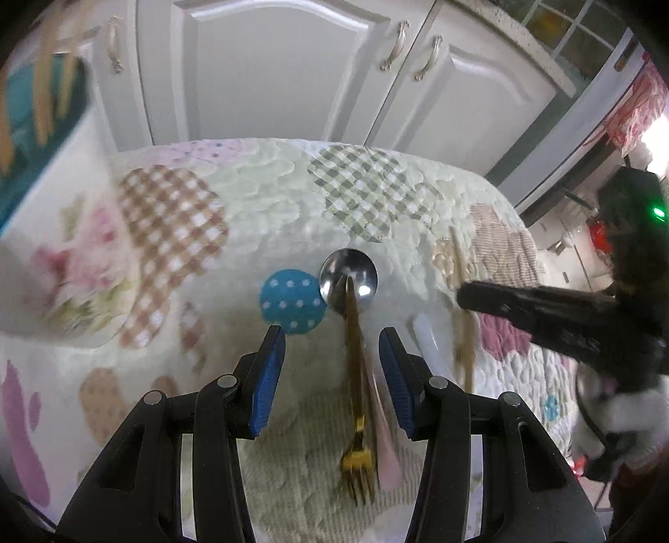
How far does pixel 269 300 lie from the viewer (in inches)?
5.89

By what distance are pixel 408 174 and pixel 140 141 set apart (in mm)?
477

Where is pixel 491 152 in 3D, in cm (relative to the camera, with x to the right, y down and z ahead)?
(45.4, -34.4, 56.9)

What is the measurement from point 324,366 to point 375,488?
0.085 meters

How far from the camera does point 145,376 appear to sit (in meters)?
0.109

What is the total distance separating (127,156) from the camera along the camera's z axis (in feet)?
0.540

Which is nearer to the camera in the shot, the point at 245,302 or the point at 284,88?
the point at 245,302

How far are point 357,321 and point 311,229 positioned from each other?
7.1cm

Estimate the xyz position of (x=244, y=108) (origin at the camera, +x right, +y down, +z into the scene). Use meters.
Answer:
(-0.150, -0.287, 0.364)

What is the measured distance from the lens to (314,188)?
0.639 ft

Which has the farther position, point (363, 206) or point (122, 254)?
point (363, 206)

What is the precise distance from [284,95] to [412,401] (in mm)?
461

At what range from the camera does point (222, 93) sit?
323mm

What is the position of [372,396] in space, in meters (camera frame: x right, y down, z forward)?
(0.025, 0.073, 0.140)

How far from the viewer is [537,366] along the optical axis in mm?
180

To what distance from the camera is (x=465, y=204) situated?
24.2cm

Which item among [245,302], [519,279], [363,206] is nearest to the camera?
[245,302]

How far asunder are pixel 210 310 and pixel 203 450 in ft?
0.324

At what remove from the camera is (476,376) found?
16.2cm

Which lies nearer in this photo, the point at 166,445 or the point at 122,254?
the point at 166,445

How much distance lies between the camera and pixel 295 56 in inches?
11.52

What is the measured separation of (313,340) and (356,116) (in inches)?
17.80

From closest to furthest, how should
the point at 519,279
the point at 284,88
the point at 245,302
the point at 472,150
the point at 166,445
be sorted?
1. the point at 166,445
2. the point at 245,302
3. the point at 519,279
4. the point at 284,88
5. the point at 472,150
